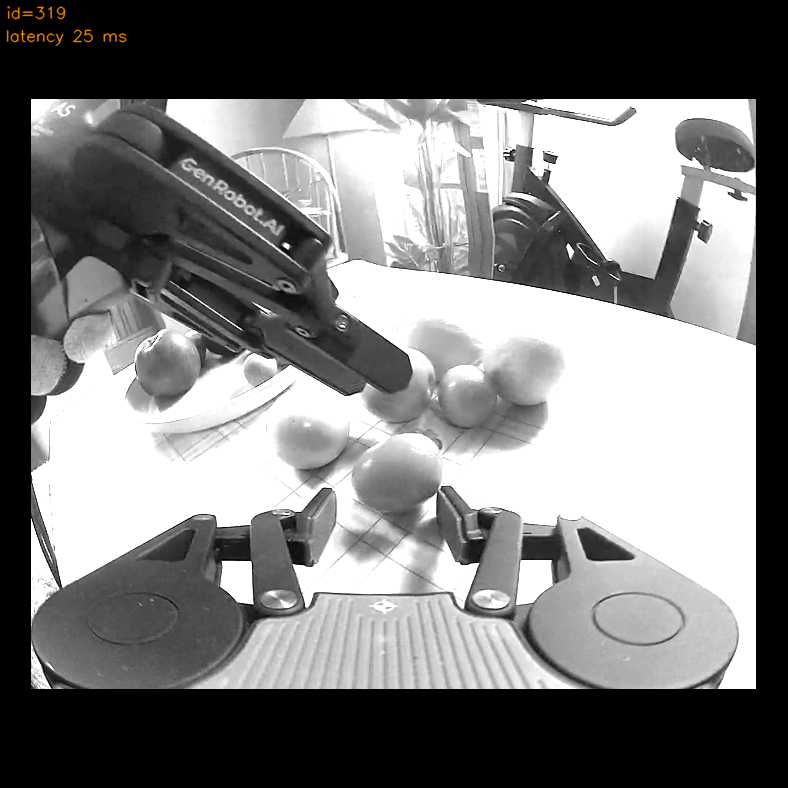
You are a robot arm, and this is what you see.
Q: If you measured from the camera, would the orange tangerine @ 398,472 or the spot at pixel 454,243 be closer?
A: the orange tangerine @ 398,472
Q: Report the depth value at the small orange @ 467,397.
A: approx. 20.1 cm
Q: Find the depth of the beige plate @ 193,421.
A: approx. 22.9 cm
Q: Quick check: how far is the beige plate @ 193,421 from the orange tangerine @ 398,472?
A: approx. 16.2 cm
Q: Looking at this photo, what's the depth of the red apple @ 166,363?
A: approx. 27.0 cm
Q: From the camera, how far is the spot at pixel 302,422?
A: approx. 18.7 cm
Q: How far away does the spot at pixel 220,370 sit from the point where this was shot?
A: approx. 32.5 cm
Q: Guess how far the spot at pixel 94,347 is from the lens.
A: approx. 9.6 cm
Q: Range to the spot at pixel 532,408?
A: approx. 22.5 cm
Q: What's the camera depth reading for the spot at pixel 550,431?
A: approx. 20.5 cm
